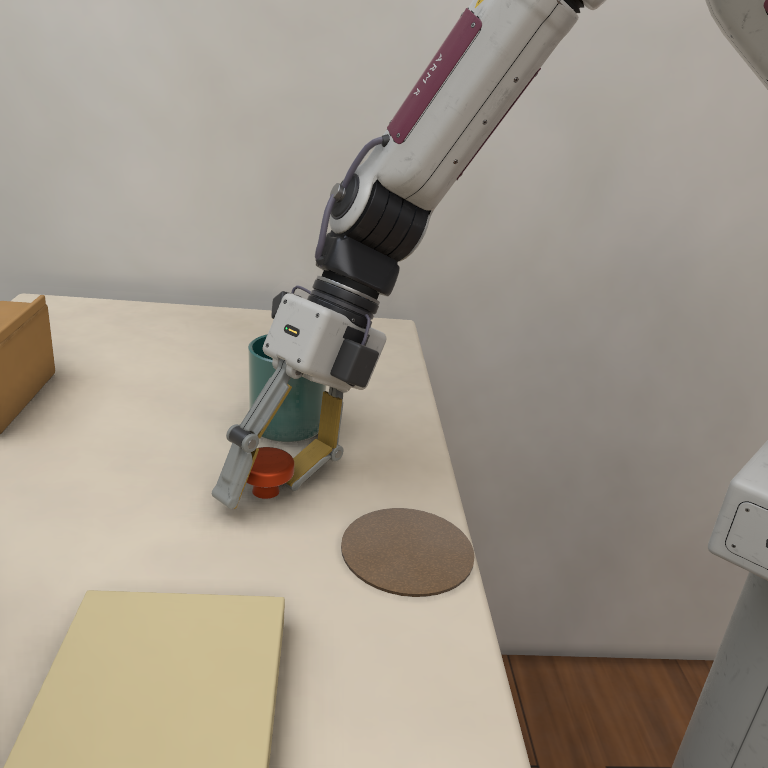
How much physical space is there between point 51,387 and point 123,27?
21.31 inches

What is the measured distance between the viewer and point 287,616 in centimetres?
52.8

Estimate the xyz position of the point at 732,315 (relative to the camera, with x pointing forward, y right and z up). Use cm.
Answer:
(124.1, 61.5, 12.1)

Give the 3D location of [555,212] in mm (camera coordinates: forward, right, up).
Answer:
(1146, 279, 279)

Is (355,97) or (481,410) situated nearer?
(355,97)

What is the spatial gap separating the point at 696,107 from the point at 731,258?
263mm

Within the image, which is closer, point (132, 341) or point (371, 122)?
point (132, 341)

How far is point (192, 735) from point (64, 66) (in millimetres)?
968

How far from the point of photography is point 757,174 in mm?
1137

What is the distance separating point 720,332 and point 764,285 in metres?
0.105

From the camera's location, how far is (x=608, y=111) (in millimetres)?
1083

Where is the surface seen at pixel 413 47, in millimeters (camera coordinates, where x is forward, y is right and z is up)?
(1030, 43, 493)

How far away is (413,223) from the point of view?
62.7cm

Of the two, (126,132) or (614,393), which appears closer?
(126,132)

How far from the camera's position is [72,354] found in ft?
2.980

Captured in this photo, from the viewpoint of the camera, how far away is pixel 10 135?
1.053m

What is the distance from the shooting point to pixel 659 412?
1.319 metres

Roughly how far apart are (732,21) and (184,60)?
77.6 cm

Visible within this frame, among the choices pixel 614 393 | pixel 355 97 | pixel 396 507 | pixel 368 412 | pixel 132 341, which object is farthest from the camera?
pixel 614 393

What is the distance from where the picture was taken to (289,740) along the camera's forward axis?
1.426 ft

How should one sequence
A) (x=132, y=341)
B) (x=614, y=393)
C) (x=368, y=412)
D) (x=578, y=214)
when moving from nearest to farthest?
(x=368, y=412)
(x=132, y=341)
(x=578, y=214)
(x=614, y=393)

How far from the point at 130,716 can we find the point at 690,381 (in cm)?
115.2

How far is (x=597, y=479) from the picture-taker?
1377mm
